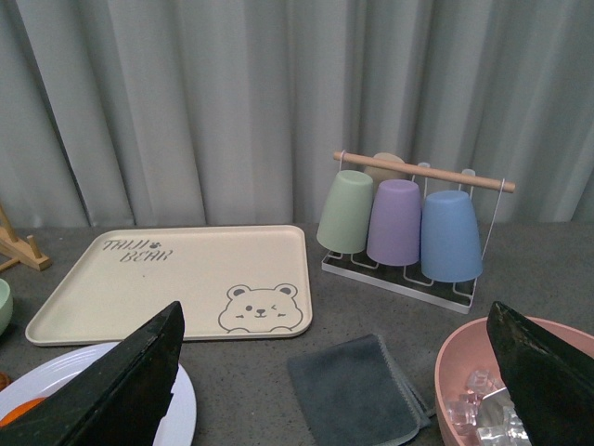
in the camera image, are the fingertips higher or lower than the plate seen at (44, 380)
higher
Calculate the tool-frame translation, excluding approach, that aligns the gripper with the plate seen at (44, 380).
288 mm to the left / 278 mm down
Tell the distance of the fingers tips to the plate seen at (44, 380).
442 mm
